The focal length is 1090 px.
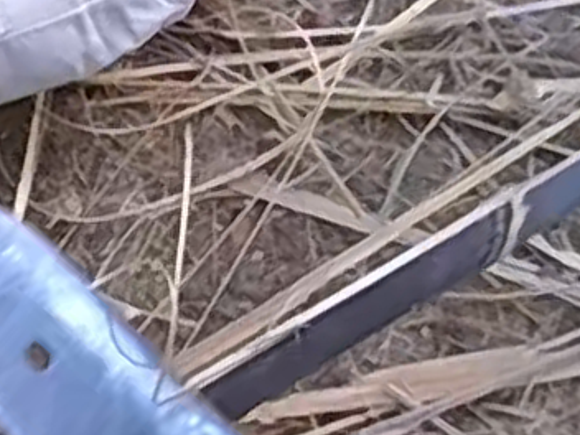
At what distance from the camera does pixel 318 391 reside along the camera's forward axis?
0.668 m

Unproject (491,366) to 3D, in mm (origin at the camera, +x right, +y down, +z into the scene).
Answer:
(120, 88, 679)

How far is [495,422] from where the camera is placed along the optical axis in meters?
0.684

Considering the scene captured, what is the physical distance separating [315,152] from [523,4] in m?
0.190

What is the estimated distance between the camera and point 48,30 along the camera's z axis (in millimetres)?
567

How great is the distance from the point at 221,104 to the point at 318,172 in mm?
79

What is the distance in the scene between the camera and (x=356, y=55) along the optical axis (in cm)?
72.8

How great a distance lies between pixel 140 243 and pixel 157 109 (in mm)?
91

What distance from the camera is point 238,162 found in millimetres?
711

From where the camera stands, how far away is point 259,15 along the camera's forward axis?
0.734m

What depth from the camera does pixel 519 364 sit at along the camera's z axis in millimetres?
682

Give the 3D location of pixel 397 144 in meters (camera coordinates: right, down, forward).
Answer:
(0.071, -0.049, 0.729)

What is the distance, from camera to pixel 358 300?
1.485ft

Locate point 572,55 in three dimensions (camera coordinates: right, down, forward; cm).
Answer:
(18.9, -11.0, 75.0)

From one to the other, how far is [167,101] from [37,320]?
0.356 metres

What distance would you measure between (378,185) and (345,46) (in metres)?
0.094

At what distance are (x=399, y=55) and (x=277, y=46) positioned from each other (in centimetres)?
8.3

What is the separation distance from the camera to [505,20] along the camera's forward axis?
755 millimetres
